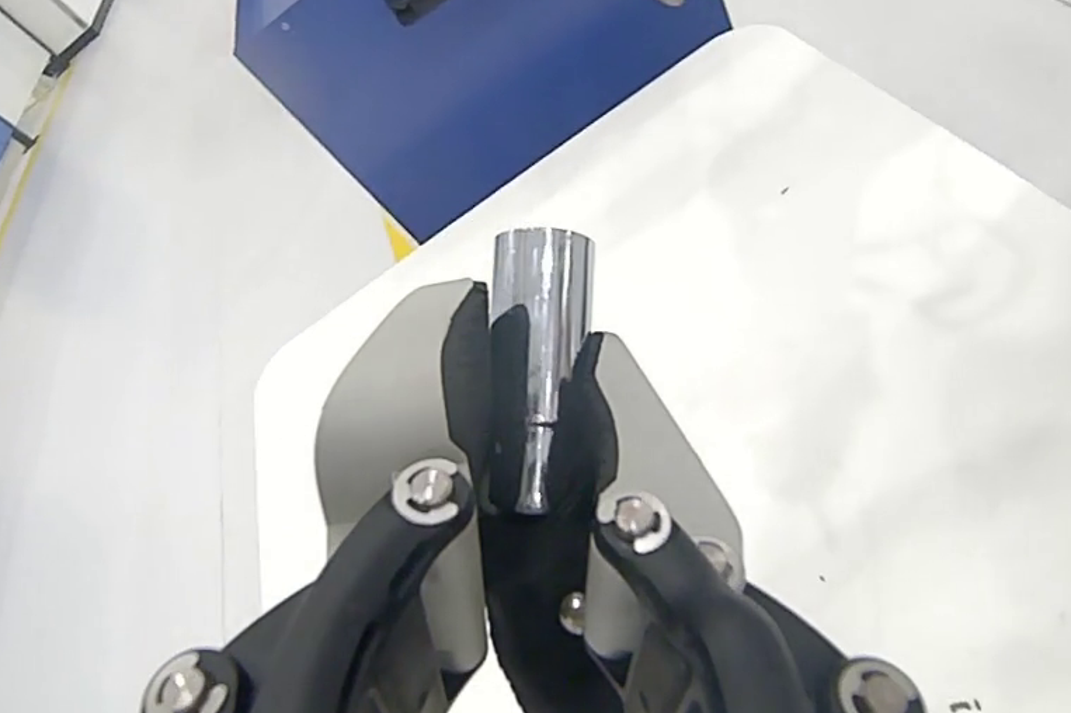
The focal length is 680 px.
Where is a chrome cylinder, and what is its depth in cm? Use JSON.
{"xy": [539, 265], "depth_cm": 11.7}
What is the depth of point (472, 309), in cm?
11.8
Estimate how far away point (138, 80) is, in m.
3.90
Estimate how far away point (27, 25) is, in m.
5.08
